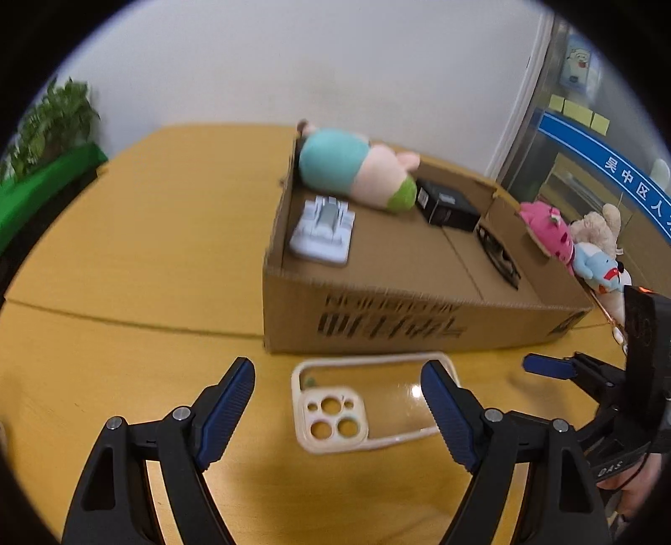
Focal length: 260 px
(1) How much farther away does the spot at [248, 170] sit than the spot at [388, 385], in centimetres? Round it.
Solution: 22 cm
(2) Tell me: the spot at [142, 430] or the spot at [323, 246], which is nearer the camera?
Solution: the spot at [142, 430]
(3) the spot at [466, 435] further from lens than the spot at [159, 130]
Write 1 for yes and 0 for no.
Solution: 0
